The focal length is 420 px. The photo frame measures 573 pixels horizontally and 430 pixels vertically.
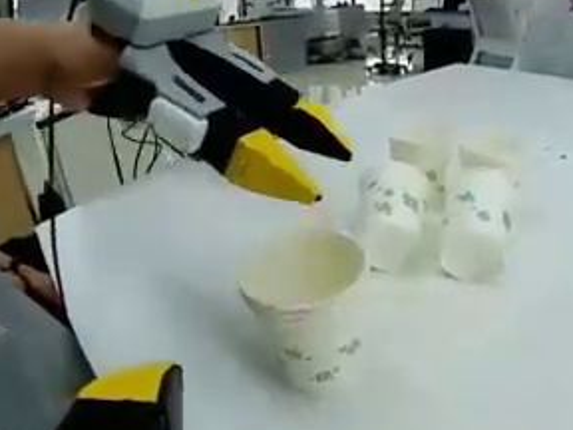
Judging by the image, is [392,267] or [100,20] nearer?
[100,20]

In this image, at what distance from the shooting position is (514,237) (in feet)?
1.212

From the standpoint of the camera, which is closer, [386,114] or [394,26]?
[386,114]

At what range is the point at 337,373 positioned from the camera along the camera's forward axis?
0.247m

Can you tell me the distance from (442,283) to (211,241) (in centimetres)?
24.4

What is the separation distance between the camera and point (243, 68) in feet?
0.821

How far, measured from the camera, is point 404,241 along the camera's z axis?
1.117ft

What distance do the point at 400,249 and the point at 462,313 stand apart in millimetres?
77

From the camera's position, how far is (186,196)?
56.5 centimetres

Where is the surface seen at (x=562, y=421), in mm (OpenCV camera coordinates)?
(157, 134, 194)

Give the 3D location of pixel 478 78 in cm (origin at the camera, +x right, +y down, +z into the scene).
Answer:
(50.3, -36.5, 99.2)

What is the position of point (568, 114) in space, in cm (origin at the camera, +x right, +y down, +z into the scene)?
(55.0, -19.5, 67.6)

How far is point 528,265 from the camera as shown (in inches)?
12.97

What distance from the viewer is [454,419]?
0.222 meters

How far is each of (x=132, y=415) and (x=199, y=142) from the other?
0.158 meters

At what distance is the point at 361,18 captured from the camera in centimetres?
507.0

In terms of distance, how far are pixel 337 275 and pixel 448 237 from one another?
0.127 m

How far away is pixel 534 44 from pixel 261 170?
1159 millimetres

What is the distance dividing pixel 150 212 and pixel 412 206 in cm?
34.8

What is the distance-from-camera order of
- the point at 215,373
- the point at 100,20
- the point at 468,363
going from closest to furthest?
the point at 100,20 < the point at 468,363 < the point at 215,373

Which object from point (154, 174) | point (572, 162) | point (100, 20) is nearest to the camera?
point (100, 20)

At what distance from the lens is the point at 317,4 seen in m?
5.133

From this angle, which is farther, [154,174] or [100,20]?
[154,174]
